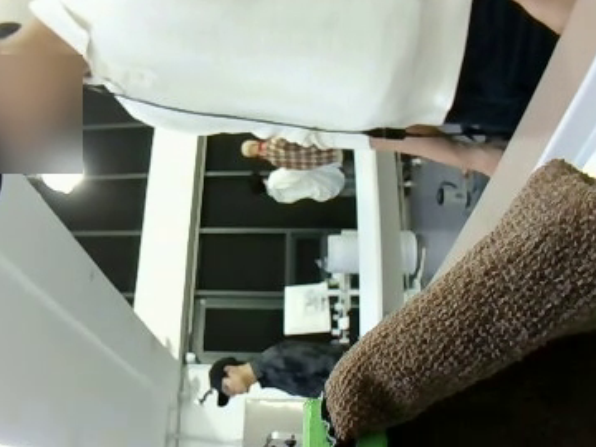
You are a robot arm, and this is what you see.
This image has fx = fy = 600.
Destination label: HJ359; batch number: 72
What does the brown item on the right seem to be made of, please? Fuzzy terry-like fabric
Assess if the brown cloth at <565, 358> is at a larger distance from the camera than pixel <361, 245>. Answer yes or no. no
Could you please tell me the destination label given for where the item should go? The destination label is HJ359.
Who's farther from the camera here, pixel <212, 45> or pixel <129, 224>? pixel <129, 224>
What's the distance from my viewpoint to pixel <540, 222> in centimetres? 11 cm
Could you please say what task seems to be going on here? The gripper seems to be holding or moving a piece of brown cloth.
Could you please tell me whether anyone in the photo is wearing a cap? Yes, a person near the bottom of the photo is wearing a dark cap.
